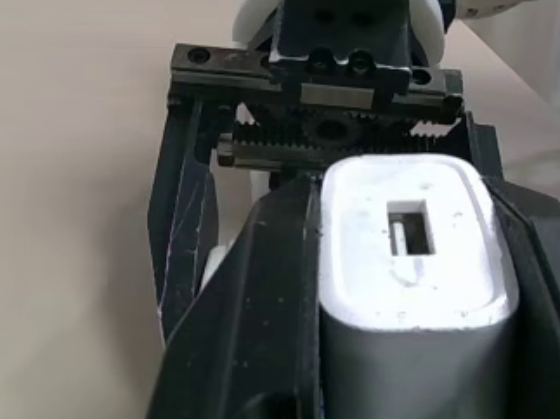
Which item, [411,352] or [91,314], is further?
[91,314]

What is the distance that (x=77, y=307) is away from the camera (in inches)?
7.72

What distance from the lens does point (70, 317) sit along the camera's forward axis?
19.2cm

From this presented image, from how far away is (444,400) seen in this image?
7.5 cm

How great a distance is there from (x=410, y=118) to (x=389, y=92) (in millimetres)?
15

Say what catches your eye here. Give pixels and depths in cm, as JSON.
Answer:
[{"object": "white charger", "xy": [410, 335], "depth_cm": 7.0}]

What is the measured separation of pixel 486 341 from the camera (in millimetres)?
71

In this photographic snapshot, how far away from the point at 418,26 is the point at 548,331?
13.8 centimetres

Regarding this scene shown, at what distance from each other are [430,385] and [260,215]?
28 millimetres

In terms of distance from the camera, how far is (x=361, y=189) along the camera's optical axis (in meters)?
0.090

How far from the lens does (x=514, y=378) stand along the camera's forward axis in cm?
7.6

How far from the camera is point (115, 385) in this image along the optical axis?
0.568 ft

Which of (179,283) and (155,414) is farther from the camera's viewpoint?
(179,283)

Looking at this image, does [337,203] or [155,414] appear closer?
[155,414]

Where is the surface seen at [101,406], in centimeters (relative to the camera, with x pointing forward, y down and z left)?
(16.9, 4.6, 4.2)

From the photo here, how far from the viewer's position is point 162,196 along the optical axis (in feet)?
0.546

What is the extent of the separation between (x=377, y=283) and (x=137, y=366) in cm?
11.7

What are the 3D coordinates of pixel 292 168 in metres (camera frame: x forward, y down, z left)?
(0.192, -0.012, -0.004)
